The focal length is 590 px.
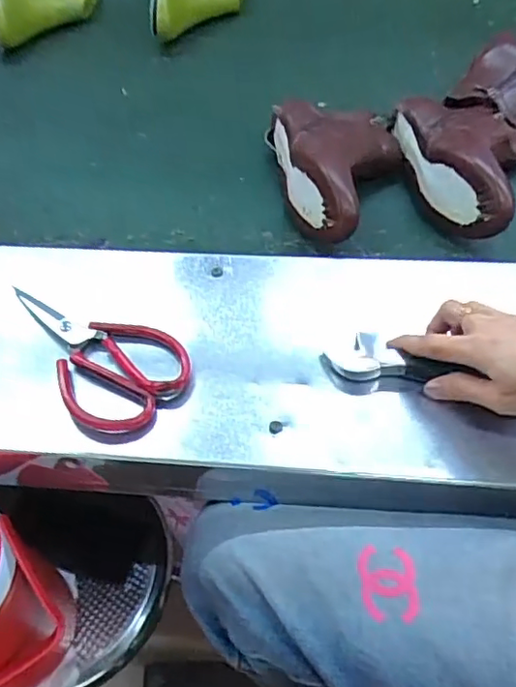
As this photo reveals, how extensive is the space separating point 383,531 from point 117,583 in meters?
0.36

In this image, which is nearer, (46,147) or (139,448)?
(139,448)

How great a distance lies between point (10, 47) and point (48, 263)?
1.713ft

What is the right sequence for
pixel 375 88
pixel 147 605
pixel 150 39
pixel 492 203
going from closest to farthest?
pixel 492 203 → pixel 147 605 → pixel 150 39 → pixel 375 88

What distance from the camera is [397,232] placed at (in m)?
0.66

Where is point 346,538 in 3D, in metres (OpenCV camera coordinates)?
(0.065, 0.144, 0.435)

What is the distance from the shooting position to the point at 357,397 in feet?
1.58

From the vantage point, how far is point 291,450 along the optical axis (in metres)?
0.45

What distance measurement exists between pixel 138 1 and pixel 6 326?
72.7 cm

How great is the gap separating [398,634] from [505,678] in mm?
68

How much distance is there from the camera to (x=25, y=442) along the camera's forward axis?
1.509ft

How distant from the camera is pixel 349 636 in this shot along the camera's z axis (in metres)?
0.41

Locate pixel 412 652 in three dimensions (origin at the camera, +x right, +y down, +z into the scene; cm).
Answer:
(10.3, 20.7, 39.2)

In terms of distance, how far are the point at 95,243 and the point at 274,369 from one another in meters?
0.27

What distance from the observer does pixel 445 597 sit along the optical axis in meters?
0.40

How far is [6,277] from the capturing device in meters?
0.57

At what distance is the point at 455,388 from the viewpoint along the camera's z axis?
45.8 centimetres

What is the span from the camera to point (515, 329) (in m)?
0.43

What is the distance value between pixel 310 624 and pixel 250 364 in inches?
8.34

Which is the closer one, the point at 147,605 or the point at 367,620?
the point at 367,620

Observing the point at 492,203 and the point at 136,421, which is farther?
the point at 492,203

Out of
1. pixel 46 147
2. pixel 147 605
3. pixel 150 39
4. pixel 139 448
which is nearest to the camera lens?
pixel 139 448

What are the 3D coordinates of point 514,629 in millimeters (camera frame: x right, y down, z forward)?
(165, 184, 380)
